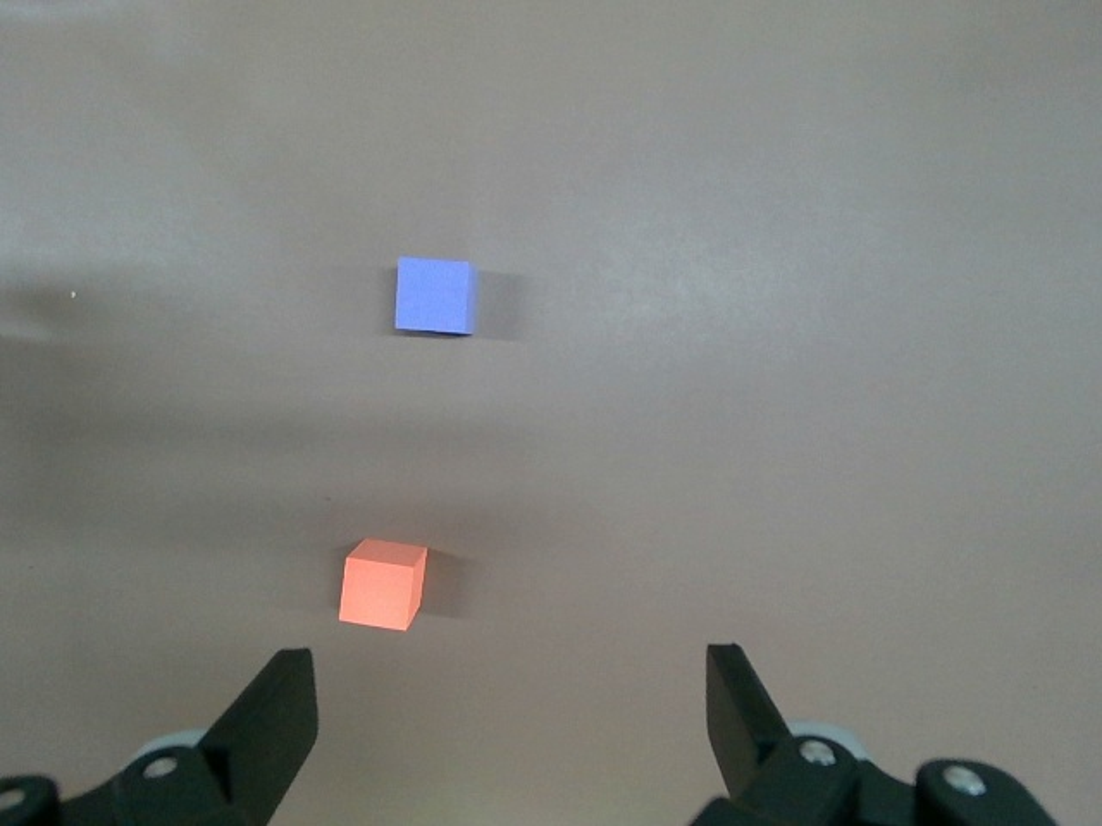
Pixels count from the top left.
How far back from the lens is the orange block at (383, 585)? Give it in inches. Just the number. 23.4
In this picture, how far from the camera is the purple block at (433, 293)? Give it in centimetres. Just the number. 56.2
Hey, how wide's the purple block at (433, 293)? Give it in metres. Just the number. 0.065
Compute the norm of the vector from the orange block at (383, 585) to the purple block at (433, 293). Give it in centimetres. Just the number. 26.2
